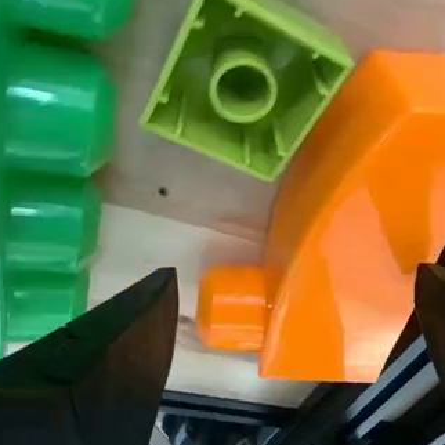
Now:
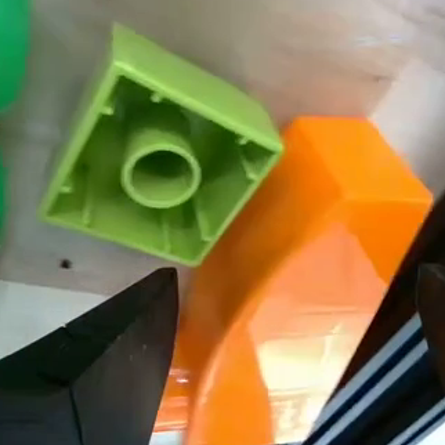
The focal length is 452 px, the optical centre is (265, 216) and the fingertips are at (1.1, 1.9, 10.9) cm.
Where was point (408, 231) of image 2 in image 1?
out of view
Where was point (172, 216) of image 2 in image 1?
[252, 137]
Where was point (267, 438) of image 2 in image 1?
[339, 372]
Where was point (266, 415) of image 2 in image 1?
[338, 345]
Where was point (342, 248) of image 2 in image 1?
[410, 158]
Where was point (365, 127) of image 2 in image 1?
[442, 61]
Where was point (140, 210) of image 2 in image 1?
[225, 128]
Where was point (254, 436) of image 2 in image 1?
[327, 368]
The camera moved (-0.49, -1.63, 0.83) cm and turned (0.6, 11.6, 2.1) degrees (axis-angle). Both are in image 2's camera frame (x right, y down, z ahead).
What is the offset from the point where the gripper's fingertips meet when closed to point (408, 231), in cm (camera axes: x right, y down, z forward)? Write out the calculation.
In image 1: out of view, so can't triangulate
Estimated depth: about 9.2 cm
Right of the camera = (x - centre x) * depth / focal length = (408 - 265) * 9.2 / 452 = 2.9 cm
Down from the camera = (y - centre y) * depth / focal length = (231 - 216) * 9.2 / 452 = 0.3 cm
From the fingertips = (right, down, depth) - fingertips = (2.9, 0.3, 9.2) - (1.1, 1.9, 10.9) = (1.8, -1.6, -1.7) cm
Between the fingers? no
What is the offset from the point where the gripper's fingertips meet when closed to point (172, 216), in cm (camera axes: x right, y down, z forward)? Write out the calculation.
In image 1: (252, 137)
Lens distortion: small
With the camera's turn undone = (252, 137) rotated by (-0.6, -11.6, -2.1) degrees = (156, 142)
Disparity in y = 142 - 216 = -74 px
Pixels from centre = 142 - 216 = -74 px
Depth = (focal length * move down - pixels from centre * move ahead) / disparity = (452 * (-1.63) - (-74) * 0.83) / (-74) = (-736.76 - (-61.42)) / (-74) = -675.34 / (-74) = 9.1 cm
Right of the camera = (x - centre x) * depth / focal length = (172 - 265) * 9.1 / 452 = -1.9 cm
Down from the camera = (y - centre y) * depth / focal length = (216 - 216) * 9.1 / 452 = 0.0 cm
From the fingertips = (right, down, depth) - fingertips = (-1.9, 0.0, 9.1) - (1.1, 1.9, 10.9) = (-3.0, -1.9, -1.8) cm
Between the fingers? no
